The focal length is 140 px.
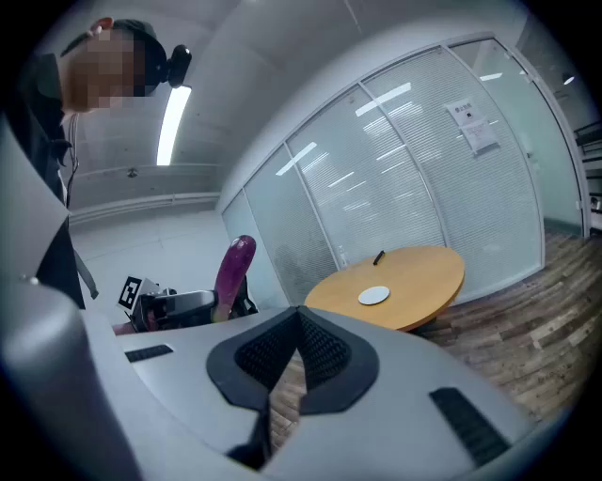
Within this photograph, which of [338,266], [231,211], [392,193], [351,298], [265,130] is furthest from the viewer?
[231,211]

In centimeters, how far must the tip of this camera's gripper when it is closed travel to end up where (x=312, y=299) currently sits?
89.2

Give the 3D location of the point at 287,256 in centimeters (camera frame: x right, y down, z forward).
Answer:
(-19.3, 27.0, 203.2)

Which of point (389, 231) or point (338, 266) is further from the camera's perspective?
point (338, 266)

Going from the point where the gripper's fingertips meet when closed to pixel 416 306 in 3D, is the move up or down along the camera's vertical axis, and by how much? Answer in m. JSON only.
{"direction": "down", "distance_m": 0.198}

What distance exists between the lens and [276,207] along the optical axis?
77.25 inches

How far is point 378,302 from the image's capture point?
55.2cm

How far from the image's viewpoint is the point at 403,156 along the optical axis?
0.953 meters

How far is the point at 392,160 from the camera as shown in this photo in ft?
3.342

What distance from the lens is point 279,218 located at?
1959 millimetres

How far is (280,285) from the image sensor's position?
89.41 inches

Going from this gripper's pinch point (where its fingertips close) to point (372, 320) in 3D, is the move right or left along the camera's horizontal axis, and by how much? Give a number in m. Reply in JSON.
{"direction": "right", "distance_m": 0.281}

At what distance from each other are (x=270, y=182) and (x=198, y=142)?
192.7 centimetres

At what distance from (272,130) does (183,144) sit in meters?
1.890

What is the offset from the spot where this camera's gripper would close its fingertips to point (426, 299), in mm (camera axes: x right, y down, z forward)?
(481, 177, 301)

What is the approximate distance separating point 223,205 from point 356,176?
2.812m

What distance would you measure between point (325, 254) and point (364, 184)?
85.7 centimetres

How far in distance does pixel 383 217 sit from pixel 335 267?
75.3 centimetres

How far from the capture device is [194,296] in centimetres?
15.7

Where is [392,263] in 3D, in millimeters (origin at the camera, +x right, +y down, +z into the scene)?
(647, 178, 893)

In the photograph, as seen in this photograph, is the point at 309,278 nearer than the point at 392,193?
No

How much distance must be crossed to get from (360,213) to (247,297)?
1.989 metres

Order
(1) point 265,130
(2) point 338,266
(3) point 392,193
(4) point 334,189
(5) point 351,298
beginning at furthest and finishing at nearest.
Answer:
(1) point 265,130 → (2) point 338,266 → (4) point 334,189 → (3) point 392,193 → (5) point 351,298

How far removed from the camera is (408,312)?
0.402m

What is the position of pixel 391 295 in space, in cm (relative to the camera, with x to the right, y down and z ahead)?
(41.4, 26.1, 55.8)

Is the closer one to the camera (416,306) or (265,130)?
(416,306)

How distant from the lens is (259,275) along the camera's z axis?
260.4 cm
